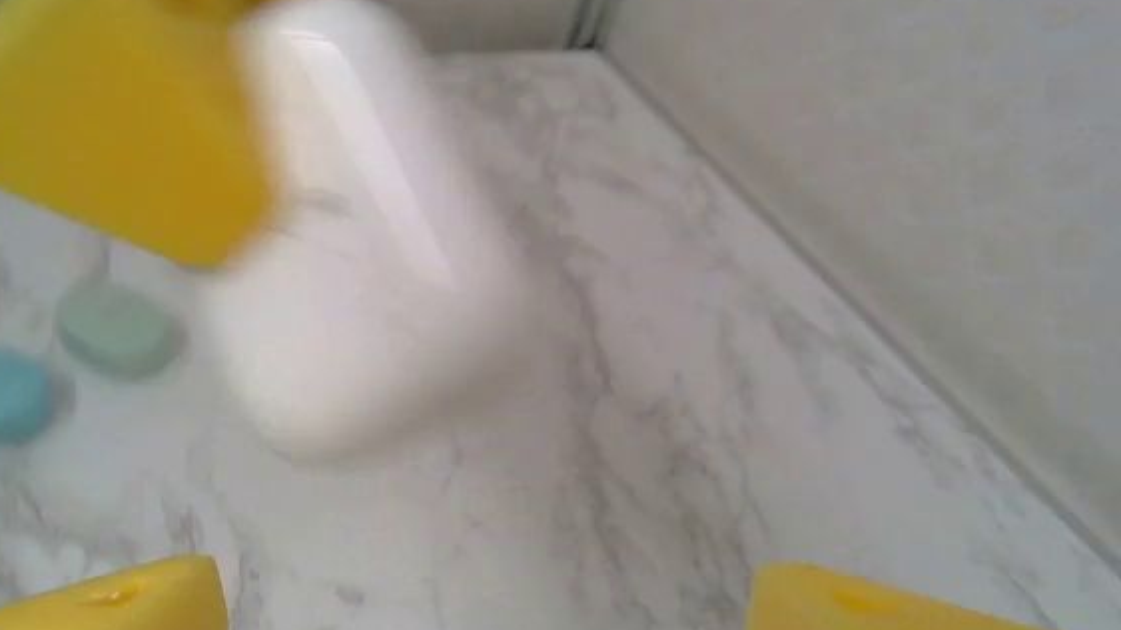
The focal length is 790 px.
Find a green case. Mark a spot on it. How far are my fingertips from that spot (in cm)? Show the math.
Where the fingertips would meet: at (486, 594), depth: about 9.3 cm
Green case: at (112, 329), depth: about 40.1 cm
Ahead = object depth - fingertip depth = 40.1 - 9.3 = 30.8 cm
Right of the fingertips: about -19.0 cm
Down from the fingertips: about -1.8 cm
Total distance = sqrt(ahead^2 + right^2 + down^2) = sqrt(30.8^2 + (-19.0)^2 + (-1.8)^2) = 36.2 cm
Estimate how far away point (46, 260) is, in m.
0.457
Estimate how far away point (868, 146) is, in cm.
60.3
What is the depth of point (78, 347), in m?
0.400
